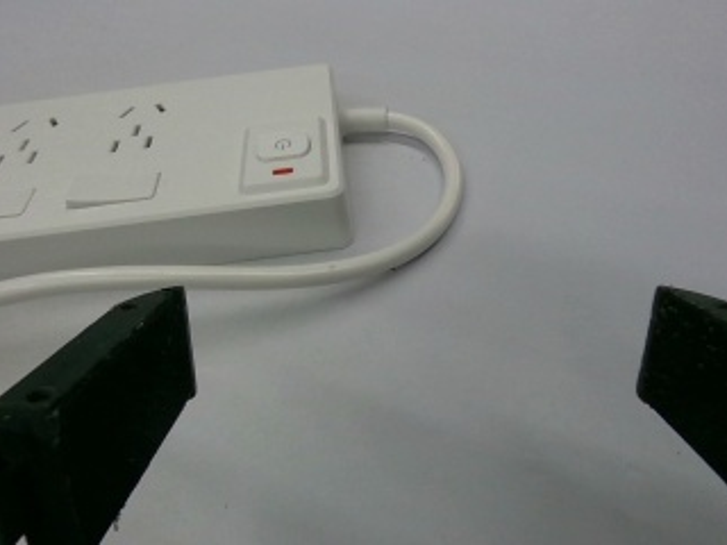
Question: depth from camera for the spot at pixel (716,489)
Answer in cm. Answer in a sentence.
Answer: The estimated depth of the spot at pixel (716,489) from the camera is 11.3 centimetres.

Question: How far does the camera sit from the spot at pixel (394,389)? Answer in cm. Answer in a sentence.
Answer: From the viewpoint of this photo, the spot at pixel (394,389) is 13.7 centimetres away.

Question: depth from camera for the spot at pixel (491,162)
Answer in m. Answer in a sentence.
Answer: The spot at pixel (491,162) sits 0.196 metres from the camera.

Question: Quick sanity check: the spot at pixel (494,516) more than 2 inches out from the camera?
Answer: yes

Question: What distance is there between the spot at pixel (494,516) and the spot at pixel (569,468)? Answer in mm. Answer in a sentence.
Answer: A straight line from the spot at pixel (494,516) to the spot at pixel (569,468) would be 22 millimetres long.

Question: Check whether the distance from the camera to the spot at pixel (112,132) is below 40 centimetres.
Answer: yes

